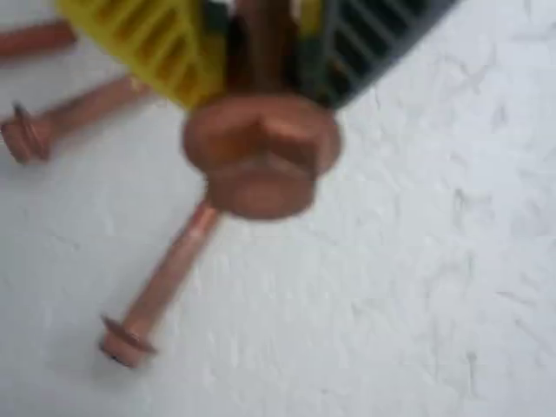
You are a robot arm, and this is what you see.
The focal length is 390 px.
<question>Estimate the true distance between the point at column 40, row 62 and the point at column 179, row 304. (Unit: cm) Format: JSON</question>
<answer>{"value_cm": 18.8}</answer>
<question>Estimate how far from the lens the point at column 148, row 268 is. (Unit: cm) Format: JSON</question>
<answer>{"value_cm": 27.4}</answer>
<question>What's the distance from my viewpoint to the point at column 179, row 304? (Unit: cm) Format: JSON</question>
<answer>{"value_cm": 27.6}</answer>
<question>Is the point at column 69, row 162 nearer than 50 centimetres to the camera or not? Format: JSON</question>
<answer>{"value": true}</answer>
<question>If you measured straight from the point at column 69, row 162 to the point at column 384, row 199 with a ruler, what would you get? (Unit: cm) Format: JSON</question>
<answer>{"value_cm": 21.5}</answer>
<question>How much distance lies between the point at column 33, row 246 and the point at column 461, row 163, point to point? (Unit: cm) Format: JSON</question>
<answer>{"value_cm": 29.7}</answer>
<question>Please tell me the depth of the point at column 40, row 62 as seen from the camera. (Unit: cm) Format: JSON</question>
<answer>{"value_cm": 26.5}</answer>
